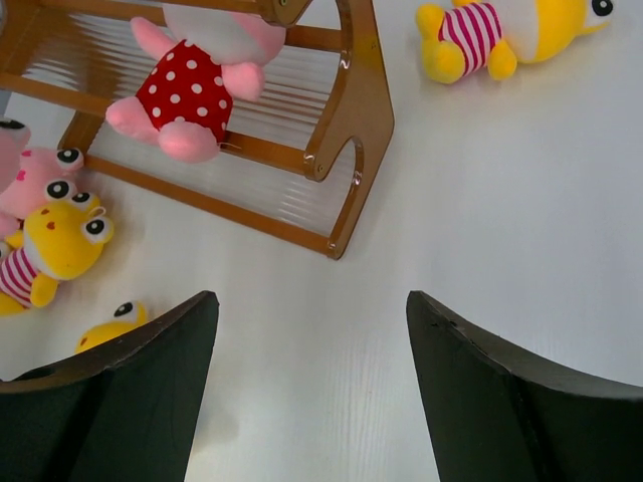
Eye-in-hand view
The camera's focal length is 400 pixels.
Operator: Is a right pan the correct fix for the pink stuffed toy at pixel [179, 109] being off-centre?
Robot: no
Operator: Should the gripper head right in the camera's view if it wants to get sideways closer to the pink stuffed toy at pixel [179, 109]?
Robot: no
